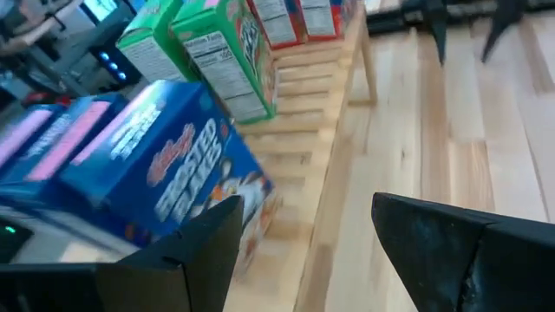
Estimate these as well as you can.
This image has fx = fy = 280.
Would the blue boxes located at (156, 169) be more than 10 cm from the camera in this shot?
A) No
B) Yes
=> B
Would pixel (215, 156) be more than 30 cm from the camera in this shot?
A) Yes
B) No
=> B
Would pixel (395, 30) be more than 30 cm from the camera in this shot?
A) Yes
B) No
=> A
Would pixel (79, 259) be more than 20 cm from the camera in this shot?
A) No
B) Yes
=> B
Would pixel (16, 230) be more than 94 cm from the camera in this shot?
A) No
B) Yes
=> B
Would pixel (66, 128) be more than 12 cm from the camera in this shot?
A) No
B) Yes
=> B
